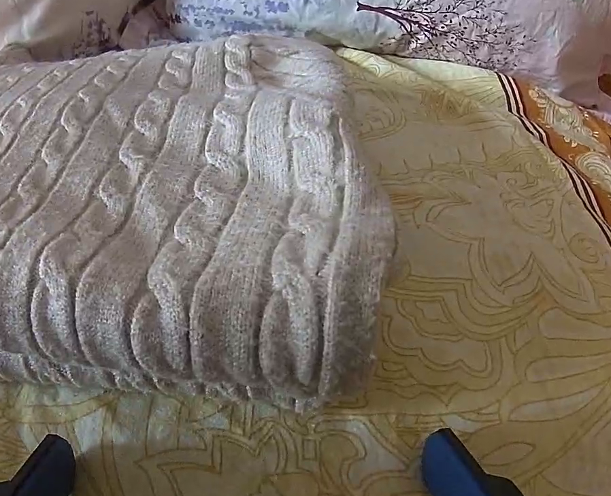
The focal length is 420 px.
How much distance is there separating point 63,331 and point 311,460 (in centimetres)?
7.1

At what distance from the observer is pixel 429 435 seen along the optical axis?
102mm

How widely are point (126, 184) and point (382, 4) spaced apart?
253mm

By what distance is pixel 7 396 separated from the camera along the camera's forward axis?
101 millimetres

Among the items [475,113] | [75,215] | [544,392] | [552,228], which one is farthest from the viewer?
[475,113]

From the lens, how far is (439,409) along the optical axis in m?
0.117

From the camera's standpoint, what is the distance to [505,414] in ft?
0.385

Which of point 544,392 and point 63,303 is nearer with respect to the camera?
point 63,303

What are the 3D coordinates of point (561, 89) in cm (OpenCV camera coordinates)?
(22.9, -14.9, 30.4)

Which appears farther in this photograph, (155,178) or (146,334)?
(155,178)

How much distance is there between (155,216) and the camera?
0.322 feet

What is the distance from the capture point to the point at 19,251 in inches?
3.38

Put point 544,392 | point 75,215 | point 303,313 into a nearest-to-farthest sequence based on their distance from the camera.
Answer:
point 303,313
point 75,215
point 544,392

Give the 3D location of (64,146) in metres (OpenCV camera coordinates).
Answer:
(-0.077, -0.036, 0.119)

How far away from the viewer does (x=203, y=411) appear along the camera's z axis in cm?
10.8

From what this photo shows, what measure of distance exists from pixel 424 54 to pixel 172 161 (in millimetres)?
268

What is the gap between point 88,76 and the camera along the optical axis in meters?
0.156

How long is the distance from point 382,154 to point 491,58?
0.174 meters

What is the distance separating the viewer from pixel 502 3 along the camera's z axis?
0.819 feet

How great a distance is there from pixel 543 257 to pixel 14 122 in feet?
0.752

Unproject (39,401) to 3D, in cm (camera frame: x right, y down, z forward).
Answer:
(-8.0, 4.5, 10.2)

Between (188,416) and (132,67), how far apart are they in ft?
0.500

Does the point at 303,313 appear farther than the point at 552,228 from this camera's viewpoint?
No
